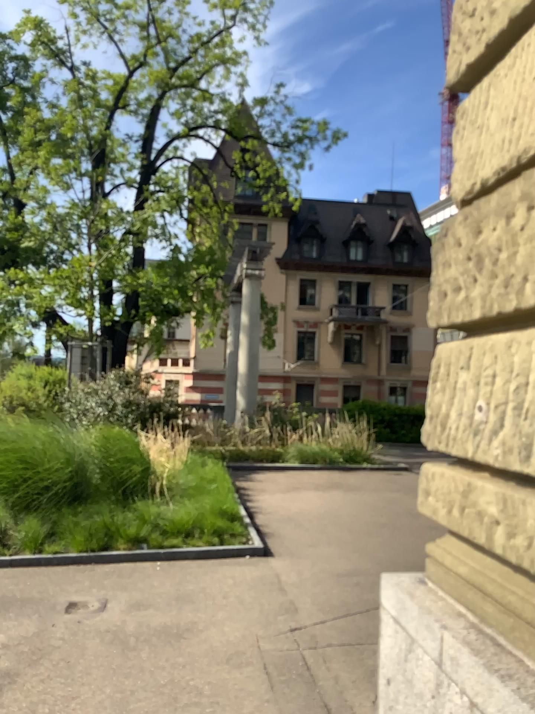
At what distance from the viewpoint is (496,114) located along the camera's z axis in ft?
6.90

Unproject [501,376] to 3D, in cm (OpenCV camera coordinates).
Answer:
(79, 9, 197)

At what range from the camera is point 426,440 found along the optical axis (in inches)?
94.1

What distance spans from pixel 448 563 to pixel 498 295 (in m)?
1.01

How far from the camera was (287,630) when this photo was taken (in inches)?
144

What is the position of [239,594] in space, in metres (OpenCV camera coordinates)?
(-0.19, 1.77, 4.28)

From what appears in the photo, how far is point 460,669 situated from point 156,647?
2167 mm

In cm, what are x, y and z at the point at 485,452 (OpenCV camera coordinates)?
(74, 35, 200)

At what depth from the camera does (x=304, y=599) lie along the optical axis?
4109 millimetres

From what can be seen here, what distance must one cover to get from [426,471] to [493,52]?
157 cm

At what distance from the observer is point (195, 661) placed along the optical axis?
329 cm

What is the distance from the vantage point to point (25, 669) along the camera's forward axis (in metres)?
3.16

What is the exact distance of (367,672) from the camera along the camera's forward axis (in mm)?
3096

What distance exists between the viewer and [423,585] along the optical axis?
7.66ft

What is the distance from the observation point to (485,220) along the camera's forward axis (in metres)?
2.04
